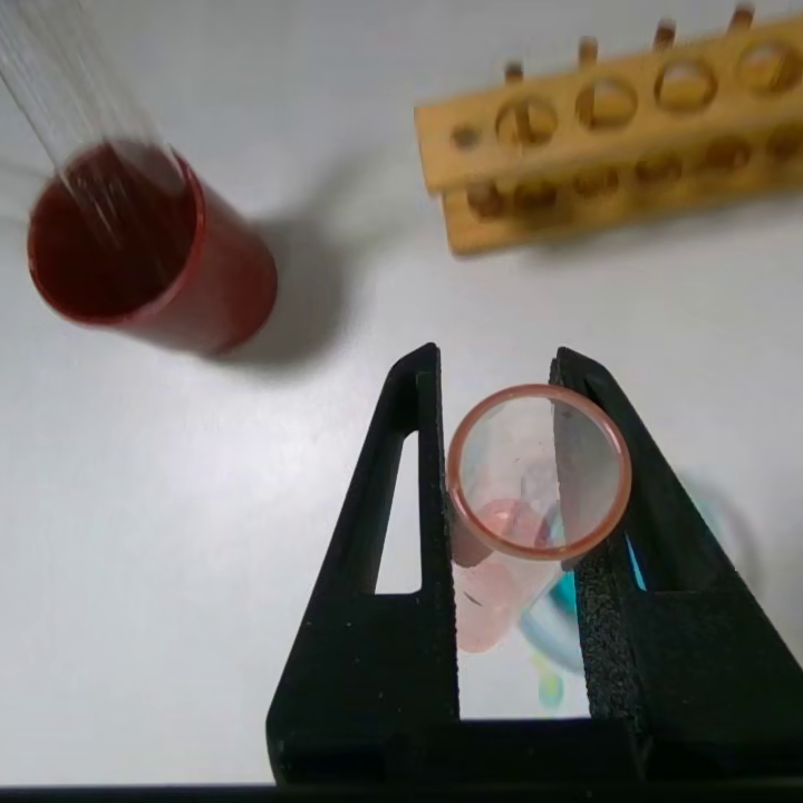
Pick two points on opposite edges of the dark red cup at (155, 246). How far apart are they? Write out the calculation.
True span ≈ 11.1 cm
Opposite edges: (31, 214), (277, 278)
Apparent span = √((277 − 31)² + (278 − 214)²) = 254 px
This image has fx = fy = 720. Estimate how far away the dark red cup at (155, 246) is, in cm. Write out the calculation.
Depth = focal length × true span / apparent span = 720 × 11.1 / 254 = 31.5 cm
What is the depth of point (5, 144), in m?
0.43
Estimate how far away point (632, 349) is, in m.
0.34
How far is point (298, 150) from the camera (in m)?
0.39
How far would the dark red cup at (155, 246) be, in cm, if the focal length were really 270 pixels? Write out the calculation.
Depth = focal length × true span / apparent span = 270 × 11.1 / 254 = 11.8 cm
